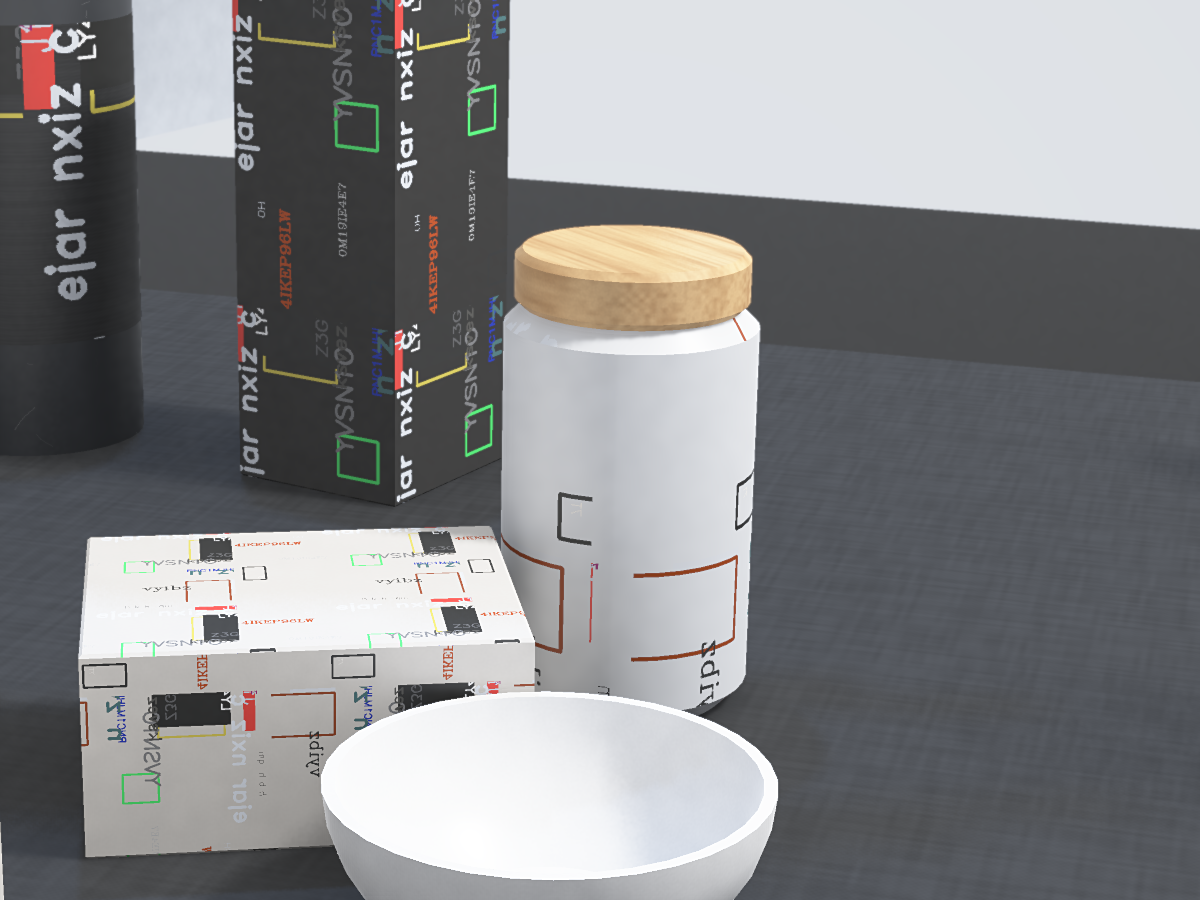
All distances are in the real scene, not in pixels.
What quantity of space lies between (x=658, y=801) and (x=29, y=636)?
22.9cm

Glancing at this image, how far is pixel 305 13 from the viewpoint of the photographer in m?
0.83

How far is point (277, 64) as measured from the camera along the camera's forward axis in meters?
0.84

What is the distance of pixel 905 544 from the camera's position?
84.1 centimetres

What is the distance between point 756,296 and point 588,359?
3.75 m

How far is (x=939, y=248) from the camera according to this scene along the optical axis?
478.7 centimetres

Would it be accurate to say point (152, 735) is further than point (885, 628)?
No

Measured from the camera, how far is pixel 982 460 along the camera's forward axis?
3.059 feet

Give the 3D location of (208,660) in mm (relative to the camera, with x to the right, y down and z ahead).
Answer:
(-90, 48, 598)

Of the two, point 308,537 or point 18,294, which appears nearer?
point 308,537

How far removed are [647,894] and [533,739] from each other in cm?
9.2

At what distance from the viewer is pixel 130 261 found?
3.020ft

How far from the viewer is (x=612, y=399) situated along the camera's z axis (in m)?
0.66

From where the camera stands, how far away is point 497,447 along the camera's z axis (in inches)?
36.06

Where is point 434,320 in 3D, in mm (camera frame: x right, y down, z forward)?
(-55, -43, 867)

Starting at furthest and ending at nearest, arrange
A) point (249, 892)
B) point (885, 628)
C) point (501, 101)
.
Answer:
1. point (501, 101)
2. point (885, 628)
3. point (249, 892)
